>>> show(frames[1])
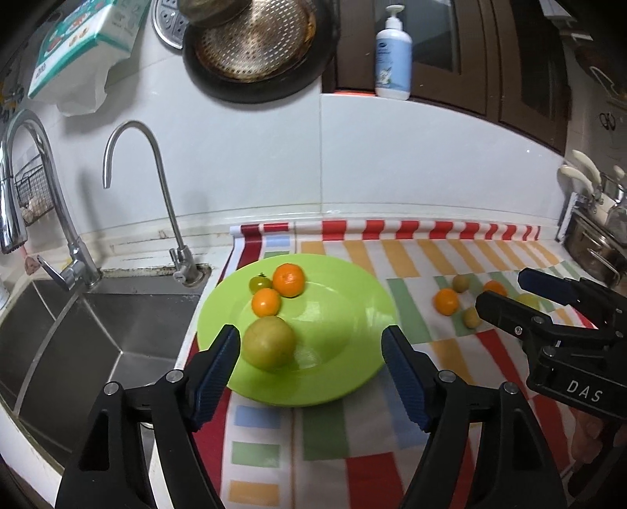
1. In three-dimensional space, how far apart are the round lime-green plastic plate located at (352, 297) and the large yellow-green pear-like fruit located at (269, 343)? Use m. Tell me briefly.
That's roughly 0.131 metres.
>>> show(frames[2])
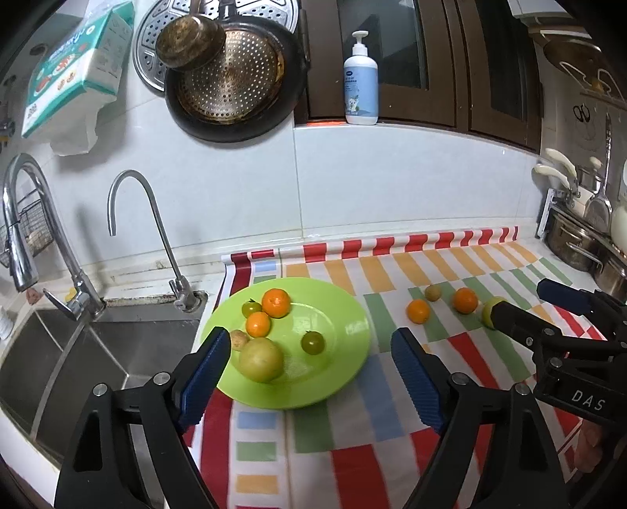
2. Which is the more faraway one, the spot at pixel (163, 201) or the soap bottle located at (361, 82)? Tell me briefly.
It's the spot at pixel (163, 201).
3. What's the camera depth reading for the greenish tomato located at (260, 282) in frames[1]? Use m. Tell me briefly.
About 0.286 metres.
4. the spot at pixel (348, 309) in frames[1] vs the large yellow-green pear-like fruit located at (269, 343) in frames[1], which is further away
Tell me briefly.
The spot at pixel (348, 309) in frames[1] is further away.
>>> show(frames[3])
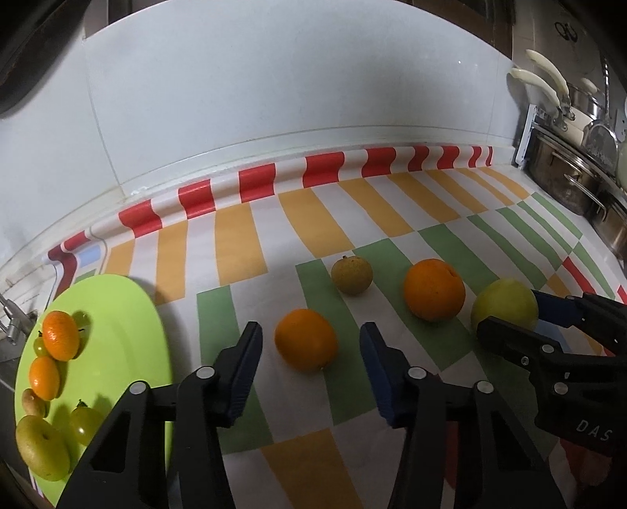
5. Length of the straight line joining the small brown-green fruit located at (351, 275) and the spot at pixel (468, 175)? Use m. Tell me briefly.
About 0.306 metres apart.
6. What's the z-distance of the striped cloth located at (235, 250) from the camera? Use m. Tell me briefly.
0.198 metres or so.
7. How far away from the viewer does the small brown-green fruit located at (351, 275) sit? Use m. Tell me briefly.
Depth: 0.151 metres.
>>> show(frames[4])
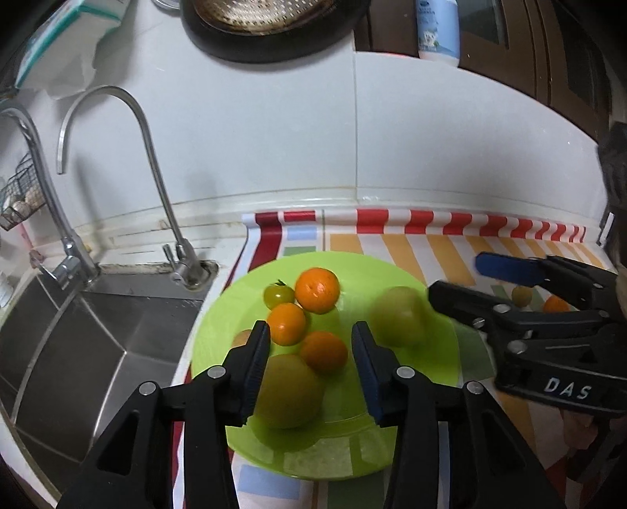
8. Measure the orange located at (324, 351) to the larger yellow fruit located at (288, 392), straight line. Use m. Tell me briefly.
Approximately 0.041 metres.
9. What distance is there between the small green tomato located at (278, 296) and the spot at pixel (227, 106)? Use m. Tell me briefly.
Somewhere around 0.244 metres.
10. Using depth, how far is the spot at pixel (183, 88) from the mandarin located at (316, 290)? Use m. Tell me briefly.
0.309 metres or so.
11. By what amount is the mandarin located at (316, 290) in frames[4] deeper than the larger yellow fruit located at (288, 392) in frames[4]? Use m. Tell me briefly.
0.080 metres, approximately.
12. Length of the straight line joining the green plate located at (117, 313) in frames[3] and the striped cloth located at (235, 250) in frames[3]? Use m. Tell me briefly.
0.114 metres
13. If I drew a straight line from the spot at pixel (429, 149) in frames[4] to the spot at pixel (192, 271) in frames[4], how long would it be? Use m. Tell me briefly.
Looks like 0.352 metres.
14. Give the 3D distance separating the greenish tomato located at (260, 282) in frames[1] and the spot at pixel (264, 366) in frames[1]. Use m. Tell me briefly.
0.115 metres
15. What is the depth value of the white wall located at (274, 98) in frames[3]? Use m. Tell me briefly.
I'd say 0.201 metres.
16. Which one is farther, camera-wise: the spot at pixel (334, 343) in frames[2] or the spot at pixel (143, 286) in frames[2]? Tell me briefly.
That would be the spot at pixel (143, 286) in frames[2].
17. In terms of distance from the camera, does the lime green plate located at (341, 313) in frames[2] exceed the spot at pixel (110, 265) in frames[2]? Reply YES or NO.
NO.
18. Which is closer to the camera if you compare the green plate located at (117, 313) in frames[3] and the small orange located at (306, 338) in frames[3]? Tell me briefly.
The closer one is the small orange.
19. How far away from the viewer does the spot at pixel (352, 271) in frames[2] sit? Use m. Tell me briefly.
It's about 0.431 metres away.
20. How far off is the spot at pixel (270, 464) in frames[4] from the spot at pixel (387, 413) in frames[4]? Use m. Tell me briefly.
My estimate is 0.101 metres.
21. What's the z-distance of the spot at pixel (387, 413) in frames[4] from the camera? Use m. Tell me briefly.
Roughly 0.065 metres from the viewpoint.
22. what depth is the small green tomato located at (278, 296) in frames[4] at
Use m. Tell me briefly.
Around 0.211 metres.
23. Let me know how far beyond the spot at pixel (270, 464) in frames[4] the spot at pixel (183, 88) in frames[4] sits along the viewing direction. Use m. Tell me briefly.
That's about 0.109 metres.
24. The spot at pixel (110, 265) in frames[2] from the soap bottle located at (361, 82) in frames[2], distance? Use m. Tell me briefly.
My estimate is 0.653 metres.
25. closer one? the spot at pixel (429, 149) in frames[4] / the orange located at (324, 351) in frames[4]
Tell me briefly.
The orange located at (324, 351) in frames[4] is the nearer one.
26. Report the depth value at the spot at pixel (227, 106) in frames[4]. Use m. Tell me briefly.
0.243 metres.
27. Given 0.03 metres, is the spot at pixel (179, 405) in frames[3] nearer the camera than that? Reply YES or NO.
NO.
